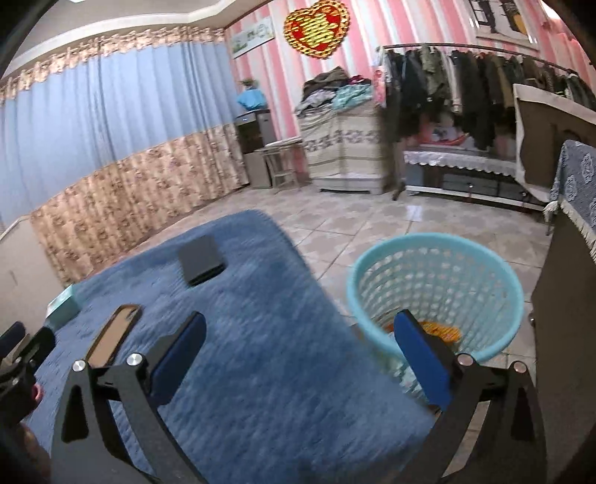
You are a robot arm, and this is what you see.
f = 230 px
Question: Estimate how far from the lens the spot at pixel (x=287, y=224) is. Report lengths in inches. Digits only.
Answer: 70.1

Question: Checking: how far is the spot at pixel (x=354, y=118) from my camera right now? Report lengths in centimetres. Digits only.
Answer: 170.3

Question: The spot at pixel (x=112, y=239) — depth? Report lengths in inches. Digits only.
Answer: 73.2

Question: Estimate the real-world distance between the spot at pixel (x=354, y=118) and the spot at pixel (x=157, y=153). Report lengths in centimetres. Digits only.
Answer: 213.3

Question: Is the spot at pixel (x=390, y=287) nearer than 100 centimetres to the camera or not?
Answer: yes

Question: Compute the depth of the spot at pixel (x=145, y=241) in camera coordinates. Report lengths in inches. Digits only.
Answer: 85.6

